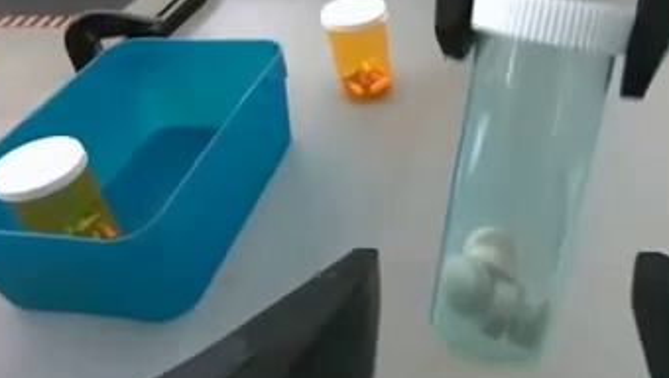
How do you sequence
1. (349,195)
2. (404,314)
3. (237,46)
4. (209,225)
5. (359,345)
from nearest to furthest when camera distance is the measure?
(359,345)
(404,314)
(209,225)
(349,195)
(237,46)

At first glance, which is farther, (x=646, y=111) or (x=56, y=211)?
(x=646, y=111)

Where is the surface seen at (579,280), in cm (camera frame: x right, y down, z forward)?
(12.4, 4.7, 30.9)

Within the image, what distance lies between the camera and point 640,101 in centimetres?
40.7

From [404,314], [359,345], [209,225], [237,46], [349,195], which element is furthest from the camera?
[237,46]

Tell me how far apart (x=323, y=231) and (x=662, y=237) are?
0.188 m

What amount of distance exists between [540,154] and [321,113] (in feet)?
1.245

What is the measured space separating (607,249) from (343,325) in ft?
0.907

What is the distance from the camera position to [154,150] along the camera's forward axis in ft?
1.535

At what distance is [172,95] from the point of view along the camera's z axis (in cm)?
47.3

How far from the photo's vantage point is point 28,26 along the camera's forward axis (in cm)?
287.0

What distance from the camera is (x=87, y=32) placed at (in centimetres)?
58.7

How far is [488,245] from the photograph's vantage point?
10.2 cm

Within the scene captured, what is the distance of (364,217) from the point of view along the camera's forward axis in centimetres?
37.7

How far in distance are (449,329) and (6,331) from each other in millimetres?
316

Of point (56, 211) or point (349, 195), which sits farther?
point (349, 195)

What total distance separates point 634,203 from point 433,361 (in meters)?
0.150

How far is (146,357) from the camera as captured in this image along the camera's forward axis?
332 mm

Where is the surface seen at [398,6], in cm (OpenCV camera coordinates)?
(5.9, -16.7, 57.8)

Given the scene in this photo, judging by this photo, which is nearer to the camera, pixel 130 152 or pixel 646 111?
pixel 646 111

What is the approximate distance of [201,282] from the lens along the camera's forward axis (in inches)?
13.92

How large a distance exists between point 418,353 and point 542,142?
222 mm

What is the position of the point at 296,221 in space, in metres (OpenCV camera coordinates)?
(-0.021, 0.019, 0.386)
